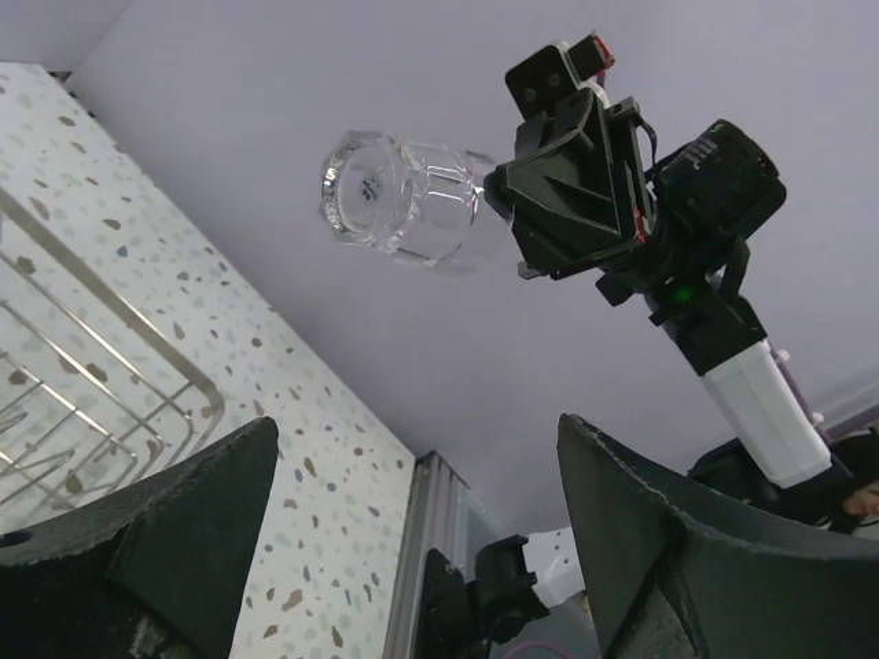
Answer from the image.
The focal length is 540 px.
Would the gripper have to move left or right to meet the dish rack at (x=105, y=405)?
Left.
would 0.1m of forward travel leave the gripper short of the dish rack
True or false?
True.
